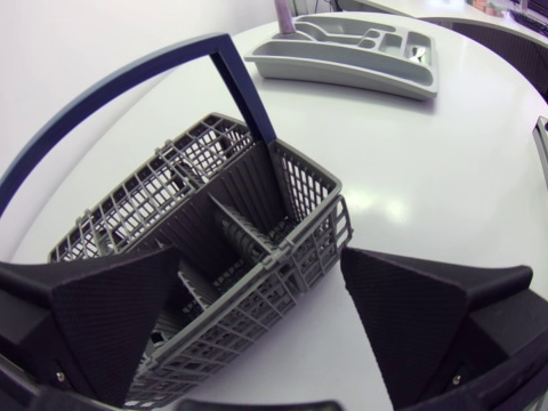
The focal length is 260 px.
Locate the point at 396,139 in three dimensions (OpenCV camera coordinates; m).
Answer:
(0.169, -0.086, 0.318)

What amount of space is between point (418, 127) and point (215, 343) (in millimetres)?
363

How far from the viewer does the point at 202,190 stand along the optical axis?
0.176m

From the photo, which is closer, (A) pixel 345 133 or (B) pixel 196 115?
(A) pixel 345 133

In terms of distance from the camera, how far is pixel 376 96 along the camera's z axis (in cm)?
37.8

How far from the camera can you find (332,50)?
421 mm

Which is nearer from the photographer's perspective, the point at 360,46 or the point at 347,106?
the point at 347,106

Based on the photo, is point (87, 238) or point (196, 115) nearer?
point (87, 238)

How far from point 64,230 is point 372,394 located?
0.520m

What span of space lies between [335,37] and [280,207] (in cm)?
49.4

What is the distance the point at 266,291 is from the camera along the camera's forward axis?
0.500 ft

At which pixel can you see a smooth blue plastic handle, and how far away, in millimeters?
(244, 97), 144 millimeters

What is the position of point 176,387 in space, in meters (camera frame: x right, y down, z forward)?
(-0.072, 0.143, 0.153)

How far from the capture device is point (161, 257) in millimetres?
85

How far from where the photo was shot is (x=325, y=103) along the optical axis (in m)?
0.391

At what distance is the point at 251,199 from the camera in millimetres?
209

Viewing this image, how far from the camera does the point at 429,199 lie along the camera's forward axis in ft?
0.846

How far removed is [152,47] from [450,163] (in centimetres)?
75.2
